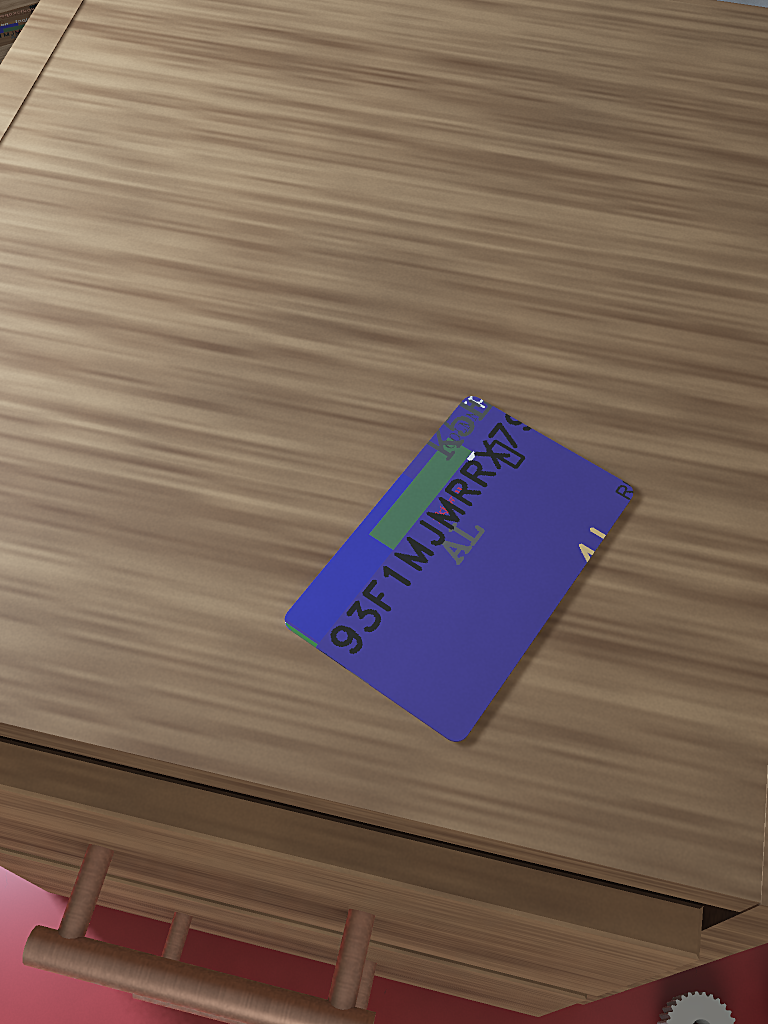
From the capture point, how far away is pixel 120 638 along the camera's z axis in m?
0.254

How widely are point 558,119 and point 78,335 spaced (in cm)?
17.4

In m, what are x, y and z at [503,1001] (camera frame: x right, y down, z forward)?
(0.052, 0.213, 0.446)

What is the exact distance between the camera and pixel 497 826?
9.14 inches

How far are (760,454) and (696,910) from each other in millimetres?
120

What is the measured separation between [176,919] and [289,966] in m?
0.095

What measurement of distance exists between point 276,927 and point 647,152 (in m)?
0.312

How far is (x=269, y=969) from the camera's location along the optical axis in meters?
0.500

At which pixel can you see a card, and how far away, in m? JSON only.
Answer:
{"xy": [460, 565], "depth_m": 0.263}

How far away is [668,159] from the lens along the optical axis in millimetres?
335

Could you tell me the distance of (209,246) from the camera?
316 mm

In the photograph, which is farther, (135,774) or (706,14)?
(706,14)

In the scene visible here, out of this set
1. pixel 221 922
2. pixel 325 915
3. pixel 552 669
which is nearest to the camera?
pixel 552 669

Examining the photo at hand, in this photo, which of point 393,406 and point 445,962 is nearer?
point 393,406

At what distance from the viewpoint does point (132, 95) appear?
0.349m

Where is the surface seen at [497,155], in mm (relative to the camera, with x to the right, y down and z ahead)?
(37, -117, 335)

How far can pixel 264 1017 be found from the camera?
282mm

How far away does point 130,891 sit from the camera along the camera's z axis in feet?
1.322
